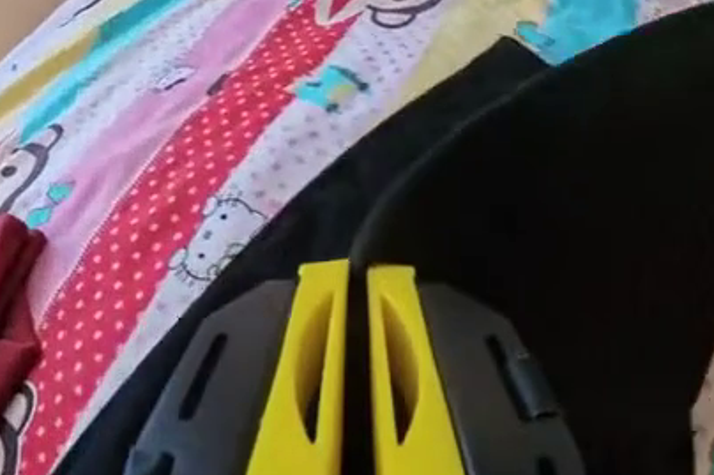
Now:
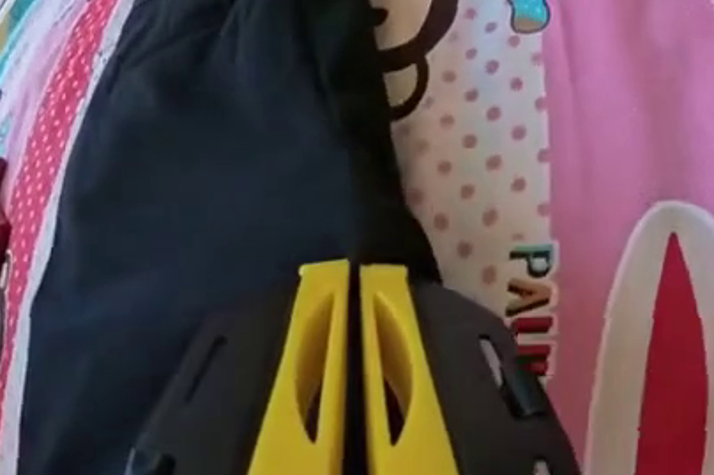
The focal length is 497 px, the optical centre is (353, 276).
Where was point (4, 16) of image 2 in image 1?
[92, 26]
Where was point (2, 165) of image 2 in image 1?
[41, 243]
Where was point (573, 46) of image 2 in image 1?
out of view
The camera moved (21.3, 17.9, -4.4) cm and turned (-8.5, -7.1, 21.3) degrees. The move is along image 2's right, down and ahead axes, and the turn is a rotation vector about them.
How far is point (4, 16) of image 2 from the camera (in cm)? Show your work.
In image 1: (92, 26)
Lens distortion: too large to triangulate
Depth by eye: about 89.3 cm
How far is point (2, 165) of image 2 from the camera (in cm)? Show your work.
In image 1: (41, 243)
Lens distortion: too large to triangulate
Depth by eye: about 62.8 cm
